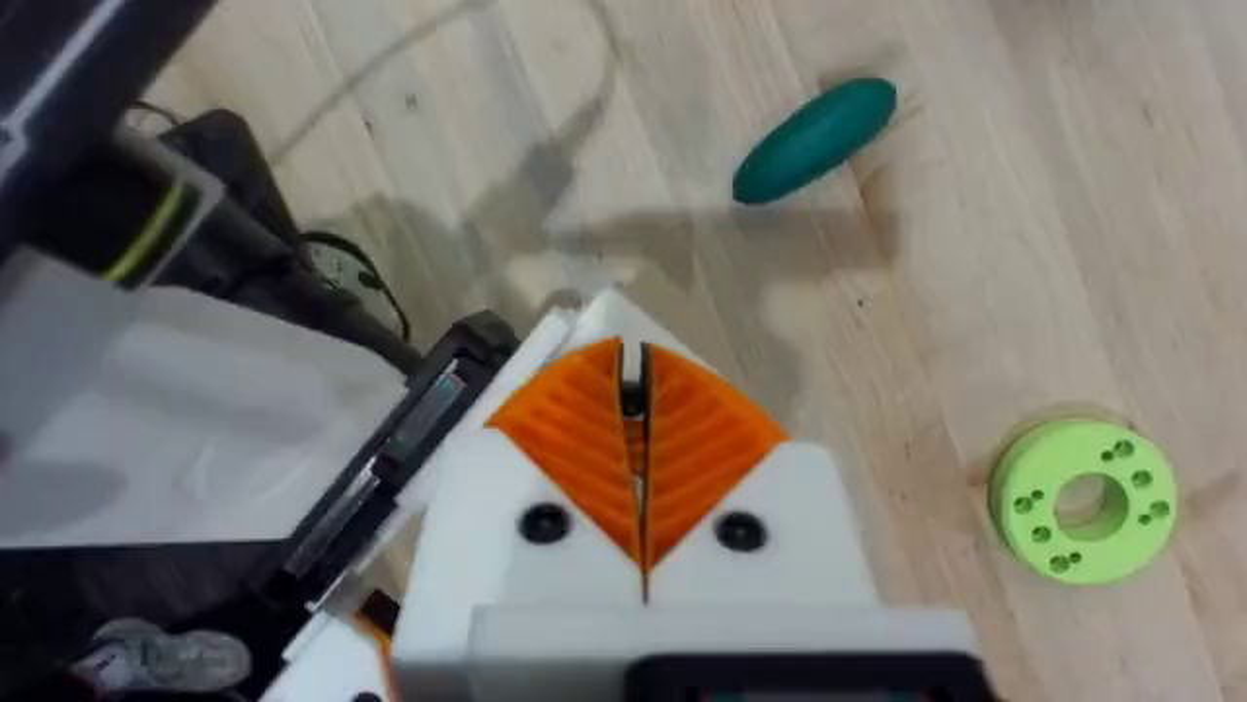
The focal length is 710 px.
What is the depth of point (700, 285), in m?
0.388
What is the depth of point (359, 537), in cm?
20.9
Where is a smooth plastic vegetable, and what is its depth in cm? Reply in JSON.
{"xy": [815, 139], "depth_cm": 34.4}
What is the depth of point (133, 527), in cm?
15.6
